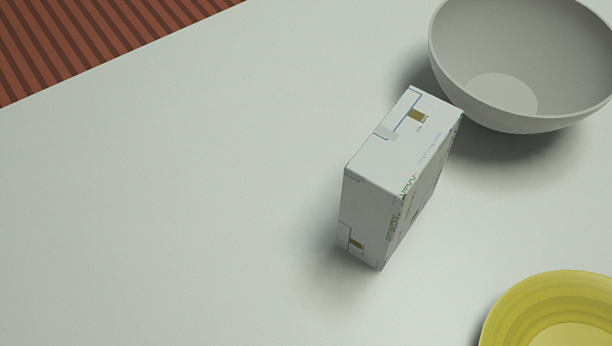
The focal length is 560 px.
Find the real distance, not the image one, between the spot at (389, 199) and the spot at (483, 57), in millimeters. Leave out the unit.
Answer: 273
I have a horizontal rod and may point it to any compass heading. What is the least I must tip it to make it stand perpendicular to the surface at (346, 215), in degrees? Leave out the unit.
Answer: 0
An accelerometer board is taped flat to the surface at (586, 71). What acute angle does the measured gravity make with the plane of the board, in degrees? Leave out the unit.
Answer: 33
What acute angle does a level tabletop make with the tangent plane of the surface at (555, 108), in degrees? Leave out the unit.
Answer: 48
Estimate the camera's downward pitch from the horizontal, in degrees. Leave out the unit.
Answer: 56
